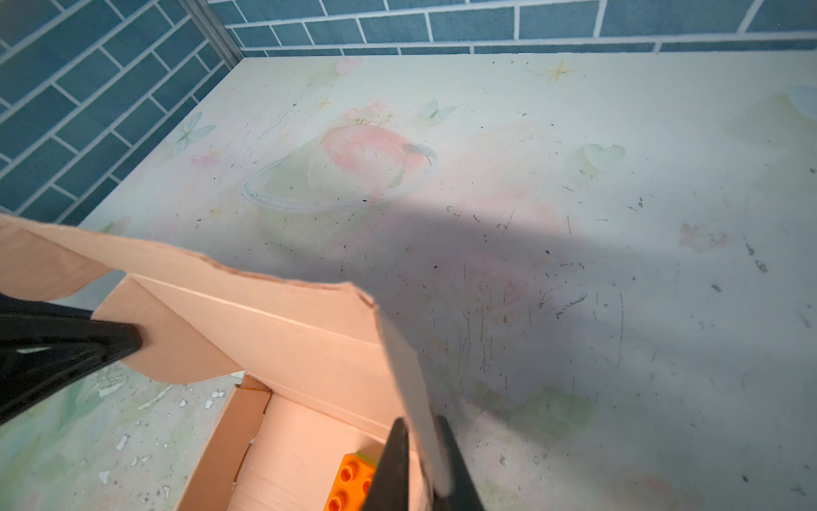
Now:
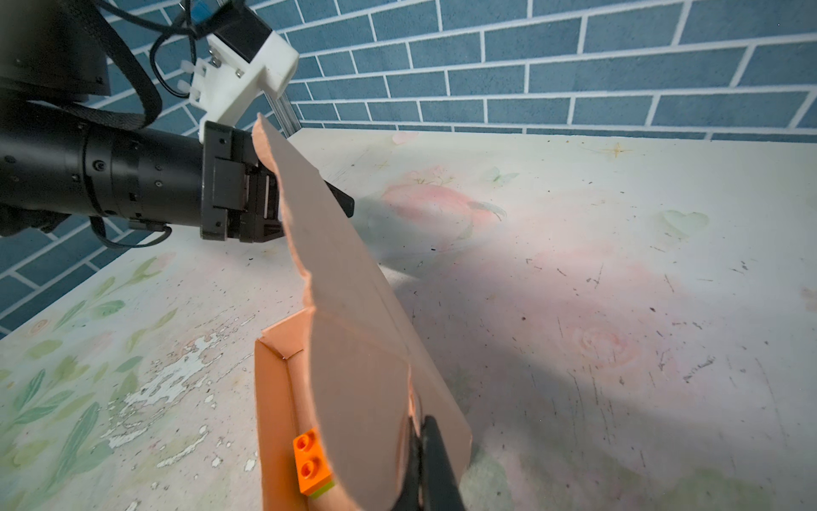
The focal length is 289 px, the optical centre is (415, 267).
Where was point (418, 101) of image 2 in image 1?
[357, 18]
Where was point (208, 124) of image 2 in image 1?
moved
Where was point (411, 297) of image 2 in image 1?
[341, 252]
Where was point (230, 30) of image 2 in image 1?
moved
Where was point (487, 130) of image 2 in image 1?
[434, 51]
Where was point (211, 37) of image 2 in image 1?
moved
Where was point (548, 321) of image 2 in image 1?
[455, 268]
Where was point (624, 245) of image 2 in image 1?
[539, 186]
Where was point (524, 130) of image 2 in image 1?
[471, 49]
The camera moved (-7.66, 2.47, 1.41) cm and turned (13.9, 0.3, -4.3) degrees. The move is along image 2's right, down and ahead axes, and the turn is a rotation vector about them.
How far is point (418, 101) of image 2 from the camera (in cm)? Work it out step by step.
In image 1: (357, 18)
Lens distortion: small, but non-square pixels can throw off triangulation
Depth ≈ 51.7 cm
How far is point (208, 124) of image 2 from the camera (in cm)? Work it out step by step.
In image 1: it moved, so can't triangulate
Depth ≈ 17.4 cm
